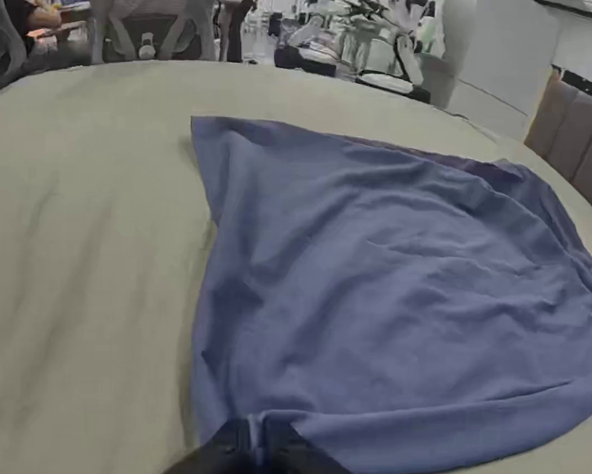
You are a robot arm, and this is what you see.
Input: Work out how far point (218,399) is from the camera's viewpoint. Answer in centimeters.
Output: 13 cm
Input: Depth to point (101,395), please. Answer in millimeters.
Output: 119 mm
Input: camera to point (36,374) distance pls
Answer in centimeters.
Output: 11 cm
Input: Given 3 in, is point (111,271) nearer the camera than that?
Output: No
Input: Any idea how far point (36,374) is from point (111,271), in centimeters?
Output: 8 cm
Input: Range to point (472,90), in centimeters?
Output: 268 cm
